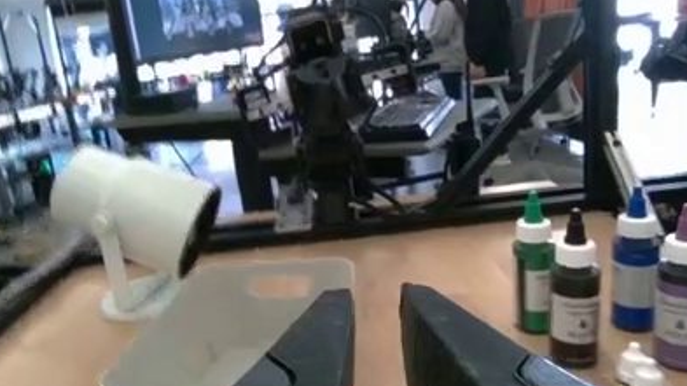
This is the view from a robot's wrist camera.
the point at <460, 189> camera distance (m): 0.83
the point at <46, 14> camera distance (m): 4.52
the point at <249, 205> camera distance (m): 1.25
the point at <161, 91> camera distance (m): 1.35
